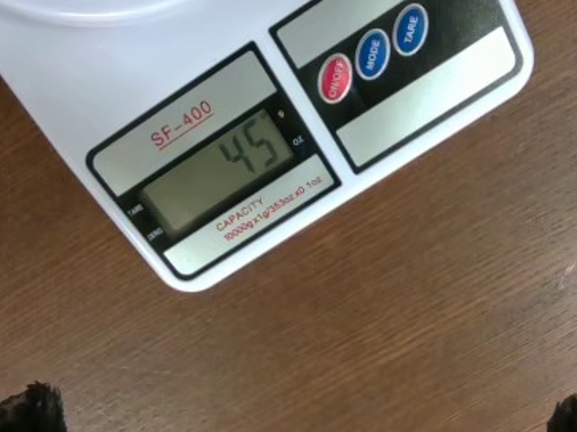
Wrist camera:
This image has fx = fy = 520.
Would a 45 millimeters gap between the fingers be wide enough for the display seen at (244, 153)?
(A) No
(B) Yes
(B)
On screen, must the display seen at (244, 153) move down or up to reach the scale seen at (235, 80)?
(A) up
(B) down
(A)
